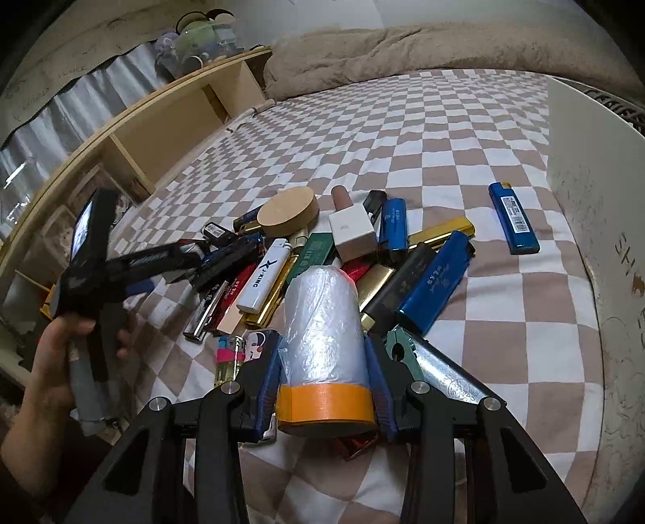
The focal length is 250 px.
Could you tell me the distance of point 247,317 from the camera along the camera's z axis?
18.8 cm

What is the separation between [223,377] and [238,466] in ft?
0.377

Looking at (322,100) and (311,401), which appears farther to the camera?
(322,100)

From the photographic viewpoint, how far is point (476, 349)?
0.116 meters

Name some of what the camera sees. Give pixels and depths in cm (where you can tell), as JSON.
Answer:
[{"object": "checkered bed cover", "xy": [423, 132], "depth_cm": 30.0}, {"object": "orange tape band", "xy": [326, 406]}, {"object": "white container wall", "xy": [596, 242]}, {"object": "wooden shelf", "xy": [161, 132], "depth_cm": 72.7}]

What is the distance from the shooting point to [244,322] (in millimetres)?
187

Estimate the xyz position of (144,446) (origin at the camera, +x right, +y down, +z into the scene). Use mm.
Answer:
(-53, 49, 46)

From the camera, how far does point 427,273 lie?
0.149m

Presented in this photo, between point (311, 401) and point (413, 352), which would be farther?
point (413, 352)

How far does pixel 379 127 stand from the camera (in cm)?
36.7

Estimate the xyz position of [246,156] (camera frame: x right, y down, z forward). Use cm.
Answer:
(-18.2, -28.3, 51.3)

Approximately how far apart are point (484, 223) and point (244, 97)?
3.916 ft

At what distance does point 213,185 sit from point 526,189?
52.8 centimetres

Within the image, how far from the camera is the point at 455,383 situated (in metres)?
0.101

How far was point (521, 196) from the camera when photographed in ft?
0.541

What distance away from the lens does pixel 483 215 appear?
172mm

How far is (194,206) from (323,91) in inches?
29.30

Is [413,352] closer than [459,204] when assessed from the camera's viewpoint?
Yes
